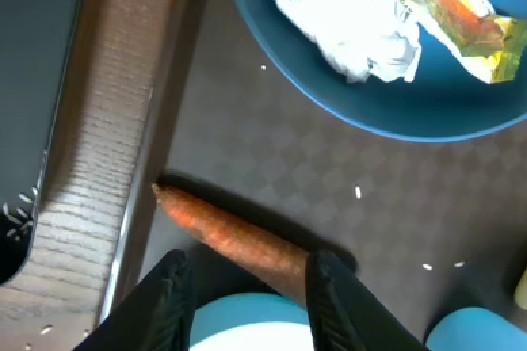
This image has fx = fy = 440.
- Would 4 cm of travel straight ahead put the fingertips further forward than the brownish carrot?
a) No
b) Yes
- a
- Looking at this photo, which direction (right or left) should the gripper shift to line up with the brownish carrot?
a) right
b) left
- a
